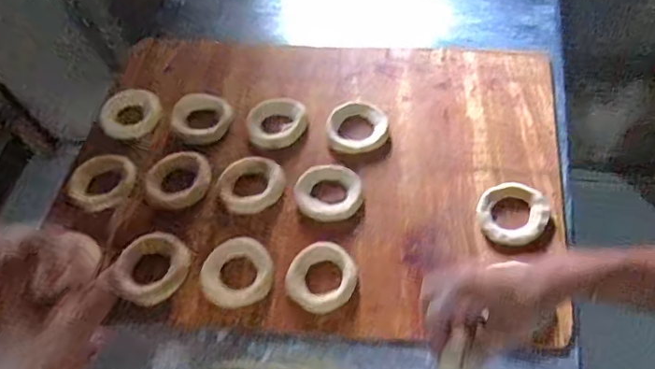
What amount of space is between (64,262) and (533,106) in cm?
55.3

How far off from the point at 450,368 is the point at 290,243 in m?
0.237

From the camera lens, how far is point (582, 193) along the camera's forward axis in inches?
24.03

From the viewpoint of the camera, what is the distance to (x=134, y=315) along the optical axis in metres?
0.596

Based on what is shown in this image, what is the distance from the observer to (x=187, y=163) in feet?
2.263

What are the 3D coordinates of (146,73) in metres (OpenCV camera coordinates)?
(-0.241, -0.151, 0.768)

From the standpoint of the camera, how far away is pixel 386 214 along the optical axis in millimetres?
603

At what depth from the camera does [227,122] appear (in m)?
0.740

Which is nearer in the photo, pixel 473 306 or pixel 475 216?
pixel 473 306

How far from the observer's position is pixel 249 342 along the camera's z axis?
0.562 m

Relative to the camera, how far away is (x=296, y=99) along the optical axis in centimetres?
72.1

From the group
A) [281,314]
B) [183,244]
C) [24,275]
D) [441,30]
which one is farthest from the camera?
[441,30]

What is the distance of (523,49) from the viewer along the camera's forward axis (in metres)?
0.729

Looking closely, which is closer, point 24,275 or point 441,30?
point 24,275

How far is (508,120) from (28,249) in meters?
0.529

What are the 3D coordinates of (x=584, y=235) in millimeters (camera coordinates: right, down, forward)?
(324, 65, 619)

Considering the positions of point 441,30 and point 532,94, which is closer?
point 532,94

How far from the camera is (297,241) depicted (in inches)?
23.84

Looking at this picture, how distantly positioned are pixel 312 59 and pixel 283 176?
209mm

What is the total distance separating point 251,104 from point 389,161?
0.695ft

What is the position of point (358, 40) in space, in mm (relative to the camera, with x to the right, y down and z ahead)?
(57, -255, 938)

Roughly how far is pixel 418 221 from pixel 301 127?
0.205m

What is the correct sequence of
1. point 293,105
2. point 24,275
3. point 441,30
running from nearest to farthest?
point 24,275 < point 293,105 < point 441,30
